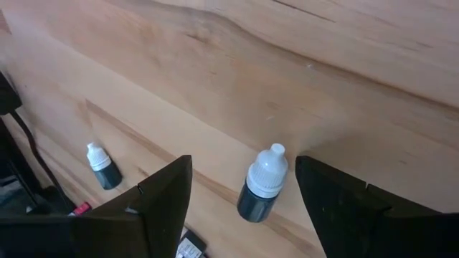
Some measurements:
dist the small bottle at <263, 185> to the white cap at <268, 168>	9 mm
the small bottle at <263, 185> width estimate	17 mm
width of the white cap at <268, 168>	16 mm
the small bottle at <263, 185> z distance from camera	108 mm
